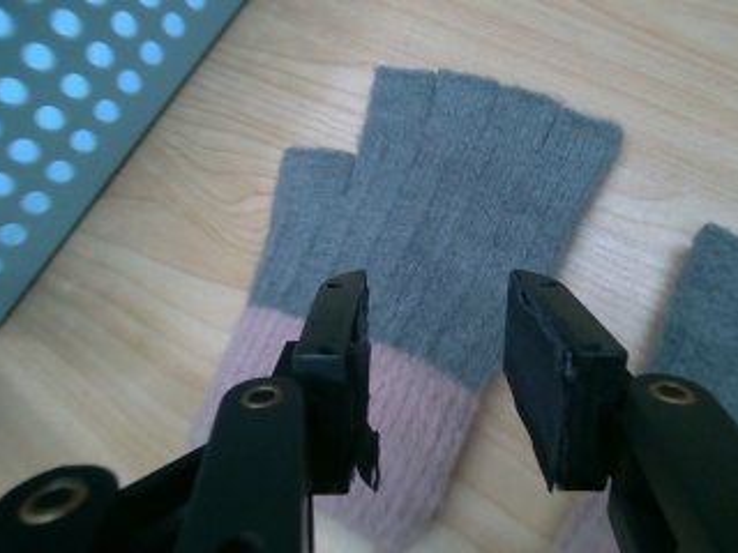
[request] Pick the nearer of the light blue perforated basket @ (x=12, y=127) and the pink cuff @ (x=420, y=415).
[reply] the pink cuff
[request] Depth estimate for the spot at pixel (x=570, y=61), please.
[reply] about 18.2 centimeters
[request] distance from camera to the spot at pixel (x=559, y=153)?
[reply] about 16.6 centimeters
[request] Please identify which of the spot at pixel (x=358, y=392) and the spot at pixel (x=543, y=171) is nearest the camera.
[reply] the spot at pixel (x=358, y=392)
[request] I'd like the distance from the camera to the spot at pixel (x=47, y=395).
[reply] about 20.0 centimeters
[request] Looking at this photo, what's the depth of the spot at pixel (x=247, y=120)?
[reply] about 21.4 centimeters
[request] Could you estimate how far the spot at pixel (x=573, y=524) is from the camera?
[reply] about 13.5 centimeters
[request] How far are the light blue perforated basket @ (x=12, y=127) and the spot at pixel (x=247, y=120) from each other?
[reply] about 8.2 centimeters
